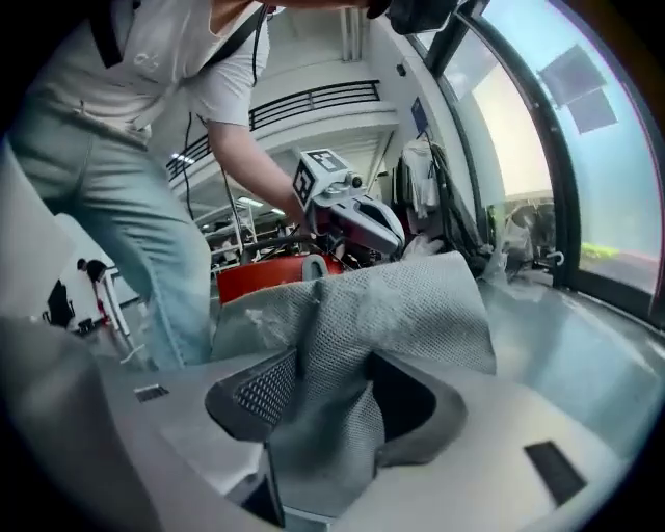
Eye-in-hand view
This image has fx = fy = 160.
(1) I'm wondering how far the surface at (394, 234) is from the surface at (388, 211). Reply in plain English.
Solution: ~1.8 in
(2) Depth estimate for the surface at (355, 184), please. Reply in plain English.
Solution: Roughly 8.7 in from the viewpoint.
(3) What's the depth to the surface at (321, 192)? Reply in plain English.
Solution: Depth: 8.1 in.
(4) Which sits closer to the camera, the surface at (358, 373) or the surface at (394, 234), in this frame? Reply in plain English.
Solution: The surface at (358, 373) is closer.
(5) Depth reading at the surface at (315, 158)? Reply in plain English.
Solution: Roughly 8.1 in.
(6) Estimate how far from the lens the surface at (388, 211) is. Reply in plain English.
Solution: Its depth is about 8.3 in.
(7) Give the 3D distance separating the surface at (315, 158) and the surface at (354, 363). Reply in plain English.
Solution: I'd say 10.1 in.
